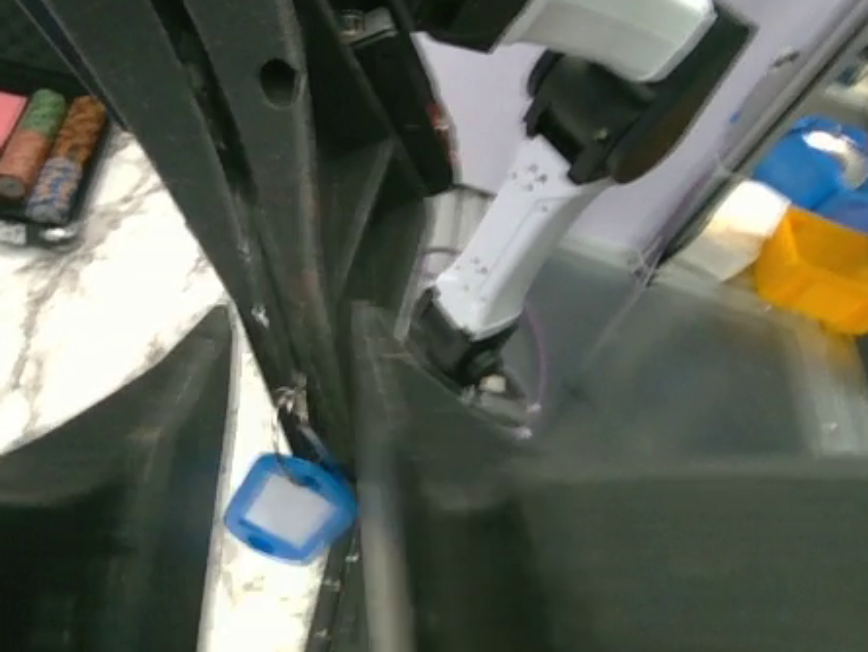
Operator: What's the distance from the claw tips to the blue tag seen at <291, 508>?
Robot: 1.4 inches
